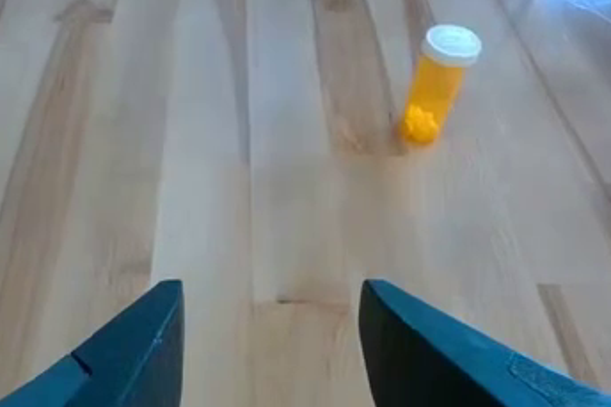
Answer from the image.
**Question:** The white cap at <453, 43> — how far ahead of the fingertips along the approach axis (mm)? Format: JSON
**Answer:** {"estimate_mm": 195}

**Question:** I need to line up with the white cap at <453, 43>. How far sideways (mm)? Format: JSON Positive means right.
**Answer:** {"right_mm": 95}

